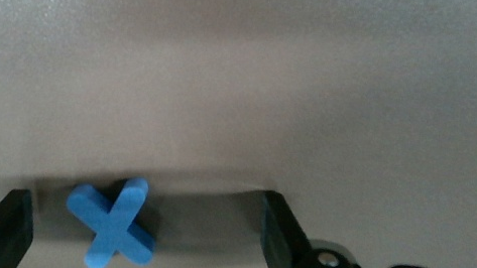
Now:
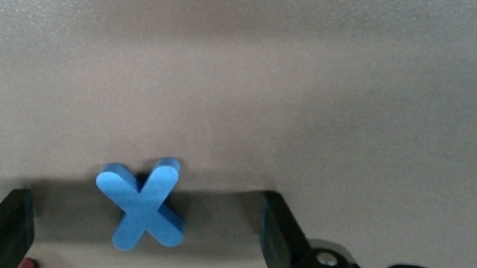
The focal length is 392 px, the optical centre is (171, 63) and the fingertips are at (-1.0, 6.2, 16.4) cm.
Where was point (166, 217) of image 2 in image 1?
[135, 236]
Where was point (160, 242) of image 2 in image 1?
[131, 261]
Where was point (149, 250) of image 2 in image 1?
[122, 267]
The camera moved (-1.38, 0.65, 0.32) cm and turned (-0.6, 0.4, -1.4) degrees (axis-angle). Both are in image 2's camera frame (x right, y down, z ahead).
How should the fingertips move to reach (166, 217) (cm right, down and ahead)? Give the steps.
Same point in image 1: (135, 236)
Lens distortion: small
Without the rotation = (135, 236) rotated by (0.6, -0.4, 1.4) degrees = (128, 230)
Parallax in x = 128 − 166 = -38 px
Pixels from centre = 128 − 171 = -43 px
Depth = (focal length × move right − pixels from centre × move ahead) ÷ parallax = (392 × (-1.38) − (-43) × 0.32) ÷ (-38) = (-540.96 − (-13.76)) ÷ (-38) = -527.2 ÷ (-38) = 13.9 cm
Right of the camera = (x − centre x) × depth ÷ focal length = (166 − 171) × 13.9 ÷ 392 = -0.2 cm
Down from the camera = (y − centre y) × depth ÷ focal length = (217 − 63) × 13.9 ÷ 392 = 5.5 cm
From the fingertips = (right, down, depth) − fingertips = (-0.2, 5.5, 13.9) − (-1.0, 6.2, 16.4) = (0.8, -0.7, -2.5) cm
Between the fingers? yes
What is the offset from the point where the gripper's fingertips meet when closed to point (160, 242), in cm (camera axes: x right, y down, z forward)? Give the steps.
Same point in image 1: (131, 261)
Lens distortion: small
Without the rotation = (131, 261) rotated by (0.6, -0.4, 1.4) degrees = (124, 255)
Parallax in x = 124 − 160 = -36 px
Pixels from centre = 124 − 171 = -47 px
Depth = (focal length × move right − pixels from centre × move ahead) ÷ parallax = (392 × (-1.38) − (-47) × 0.32) ÷ (-36) = (-540.96 − (-15.04)) ÷ (-36) = -525.92 ÷ (-36) = 14.6 cm
Right of the camera = (x − centre x) × depth ÷ focal length = (160 − 171) × 14.6 ÷ 392 = -0.4 cm
Down from the camera = (y − centre y) × depth ÷ focal length = (242 − 63) × 14.6 ÷ 392 = 6.7 cm
From the fingertips = (right, down, depth) − fingertips = (-0.4, 6.7, 14.6) − (-1.0, 6.2, 16.4) = (0.6, 0.5, -1.8) cm
Between the fingers? yes
